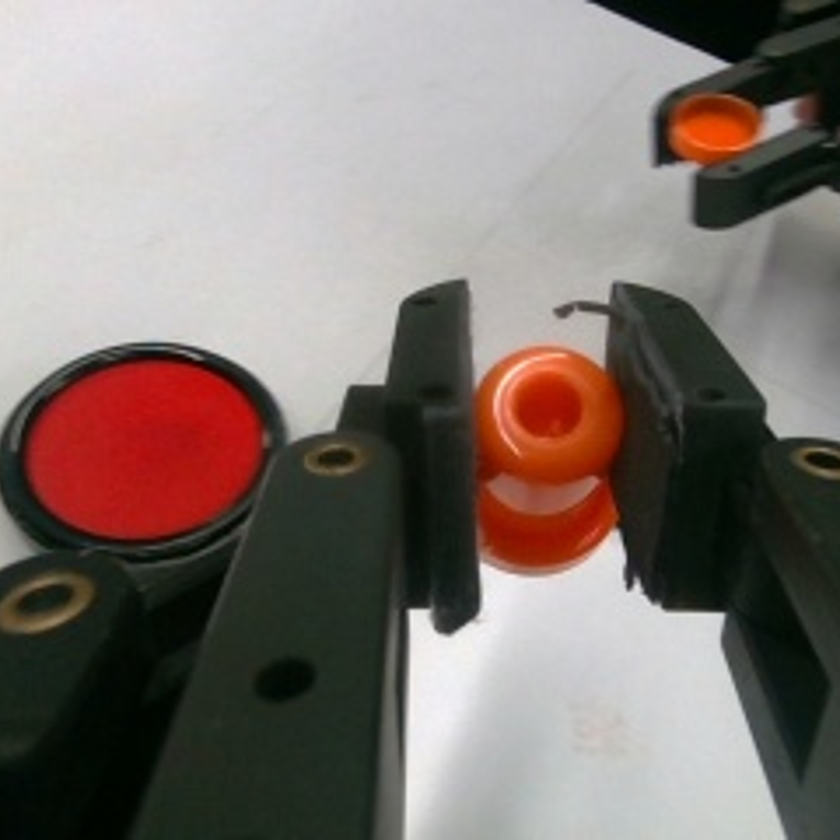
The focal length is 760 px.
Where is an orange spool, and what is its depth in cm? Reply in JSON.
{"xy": [551, 418], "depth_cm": 10.3}
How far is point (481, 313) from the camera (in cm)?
26.9
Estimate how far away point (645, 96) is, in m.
0.398
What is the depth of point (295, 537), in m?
0.063
